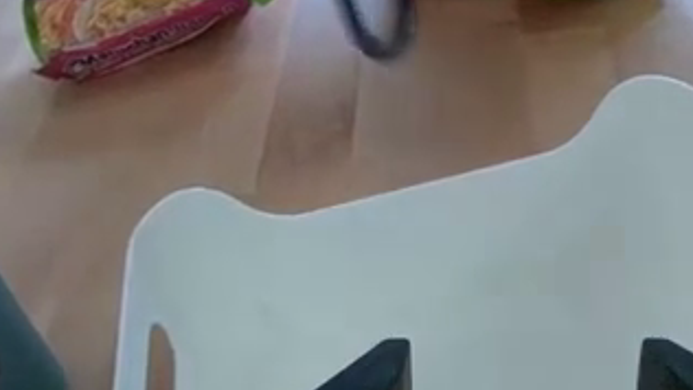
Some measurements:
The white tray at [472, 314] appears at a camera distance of 28.4 centimetres.
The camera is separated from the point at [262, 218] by 28.8 centimetres.
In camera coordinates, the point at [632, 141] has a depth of 27.8 centimetres.
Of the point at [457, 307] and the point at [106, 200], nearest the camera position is the point at [457, 307].
